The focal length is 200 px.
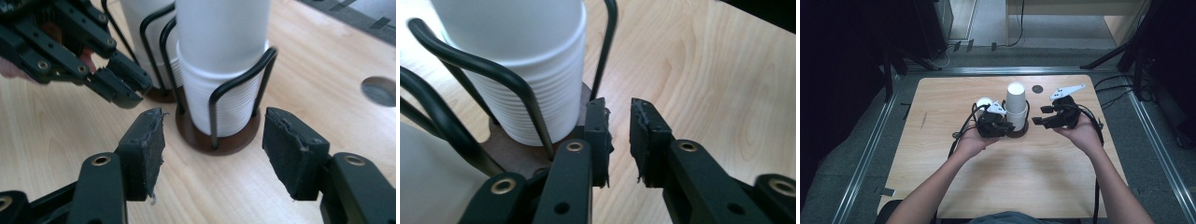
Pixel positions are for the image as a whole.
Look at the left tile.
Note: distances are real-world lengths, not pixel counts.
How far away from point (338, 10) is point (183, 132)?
5.183ft

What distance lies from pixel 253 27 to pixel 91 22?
0.122 metres

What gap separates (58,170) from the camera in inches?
9.95

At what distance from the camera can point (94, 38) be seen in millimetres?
155

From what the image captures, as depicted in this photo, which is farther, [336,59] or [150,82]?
[336,59]

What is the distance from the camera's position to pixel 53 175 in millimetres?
249

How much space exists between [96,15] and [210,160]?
18.3cm

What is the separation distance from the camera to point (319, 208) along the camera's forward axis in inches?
7.96

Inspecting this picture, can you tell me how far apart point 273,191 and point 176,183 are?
0.347 feet

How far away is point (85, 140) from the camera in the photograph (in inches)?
10.64

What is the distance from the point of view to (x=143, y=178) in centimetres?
7.1

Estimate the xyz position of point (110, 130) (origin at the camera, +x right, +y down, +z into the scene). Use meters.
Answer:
(-0.118, 0.024, 0.275)

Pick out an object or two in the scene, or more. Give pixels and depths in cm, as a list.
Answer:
- counter [61, 140]: 27.4 cm

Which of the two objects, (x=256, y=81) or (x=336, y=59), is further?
(x=336, y=59)

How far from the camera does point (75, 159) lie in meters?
0.258

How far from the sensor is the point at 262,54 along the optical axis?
0.156 metres

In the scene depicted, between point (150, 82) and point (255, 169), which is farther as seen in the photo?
point (255, 169)

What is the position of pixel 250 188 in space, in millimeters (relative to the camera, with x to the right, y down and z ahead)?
(57, 83, 218)
